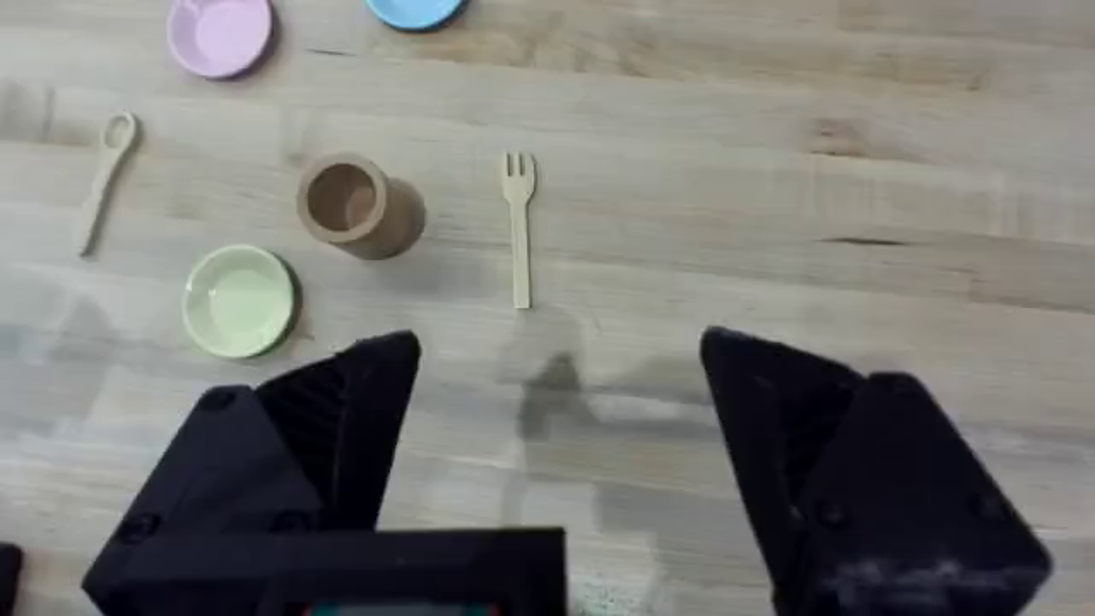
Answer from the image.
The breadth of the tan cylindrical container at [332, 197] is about 5.4 cm.
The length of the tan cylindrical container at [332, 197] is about 8.1 cm.
